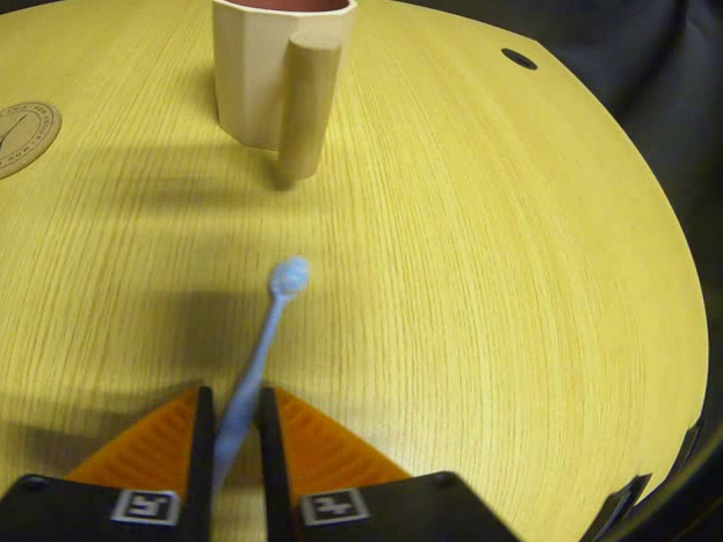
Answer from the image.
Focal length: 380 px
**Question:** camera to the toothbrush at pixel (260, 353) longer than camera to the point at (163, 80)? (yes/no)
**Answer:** no

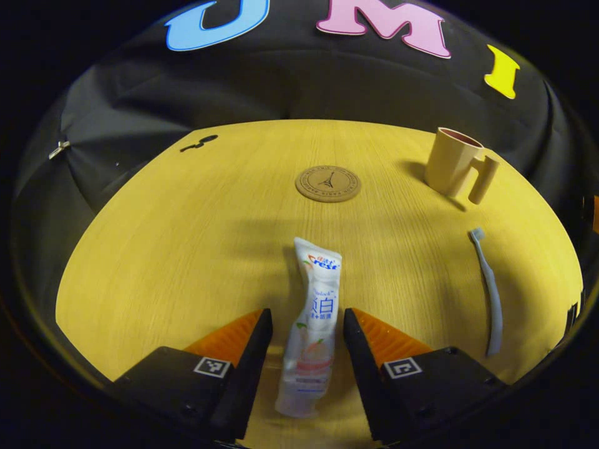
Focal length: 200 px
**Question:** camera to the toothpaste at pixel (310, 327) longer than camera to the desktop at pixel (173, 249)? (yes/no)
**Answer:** no

